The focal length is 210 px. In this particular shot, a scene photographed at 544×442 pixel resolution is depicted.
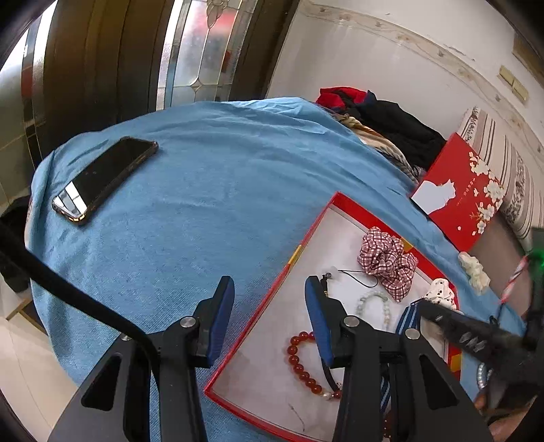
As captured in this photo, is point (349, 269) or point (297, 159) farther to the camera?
point (297, 159)

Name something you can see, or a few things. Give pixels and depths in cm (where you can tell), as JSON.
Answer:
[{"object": "black phone", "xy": [105, 179], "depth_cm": 18.7}, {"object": "checked scrunchie", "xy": [386, 260], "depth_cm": 19.7}, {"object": "red bead bracelet", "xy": [303, 360]}, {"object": "red box lid", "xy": [459, 190]}, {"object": "blue cloth", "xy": [218, 190], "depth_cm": 23.7}, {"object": "pale bead bracelet", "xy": [372, 303]}]

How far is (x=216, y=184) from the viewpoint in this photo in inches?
9.60

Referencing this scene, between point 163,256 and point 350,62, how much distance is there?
1.029 metres

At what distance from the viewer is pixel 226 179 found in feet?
0.842

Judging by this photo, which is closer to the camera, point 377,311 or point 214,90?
point 377,311

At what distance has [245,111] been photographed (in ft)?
1.412

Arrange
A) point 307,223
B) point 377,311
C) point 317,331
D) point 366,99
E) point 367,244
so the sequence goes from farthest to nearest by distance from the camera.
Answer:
point 366,99
point 307,223
point 367,244
point 377,311
point 317,331

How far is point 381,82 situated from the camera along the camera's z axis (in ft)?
2.086

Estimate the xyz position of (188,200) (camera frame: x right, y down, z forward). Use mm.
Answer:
(-89, -29, 212)

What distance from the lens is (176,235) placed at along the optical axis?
18.1cm

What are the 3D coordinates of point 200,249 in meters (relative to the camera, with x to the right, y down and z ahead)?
(-0.063, 0.019, 0.180)

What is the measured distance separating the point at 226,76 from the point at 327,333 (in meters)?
0.984

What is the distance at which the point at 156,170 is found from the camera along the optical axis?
229mm

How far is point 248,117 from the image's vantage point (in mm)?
420

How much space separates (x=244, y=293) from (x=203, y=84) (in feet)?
2.841

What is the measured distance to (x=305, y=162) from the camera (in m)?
0.355

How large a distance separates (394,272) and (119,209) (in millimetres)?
305
